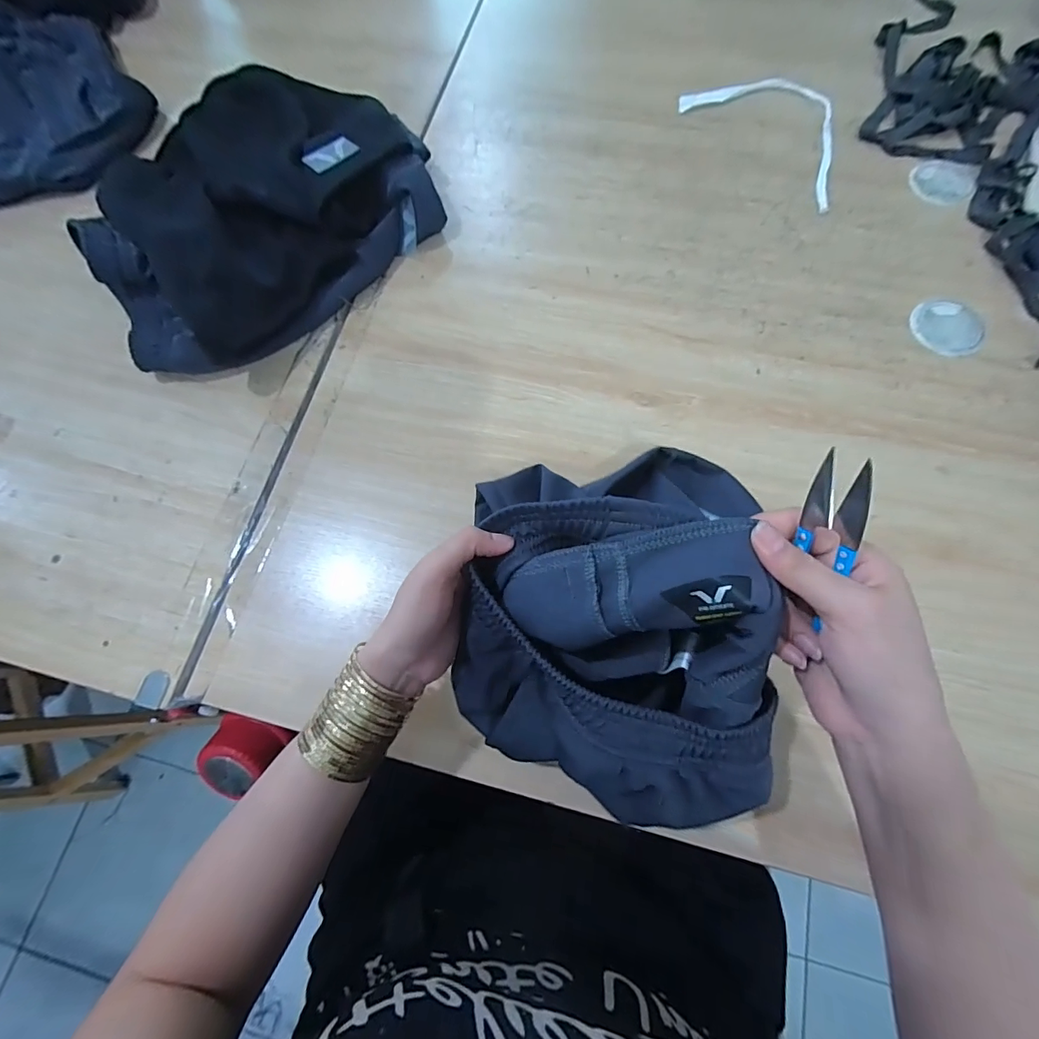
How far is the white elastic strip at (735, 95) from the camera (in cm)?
54.0
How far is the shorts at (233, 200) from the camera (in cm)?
49.5
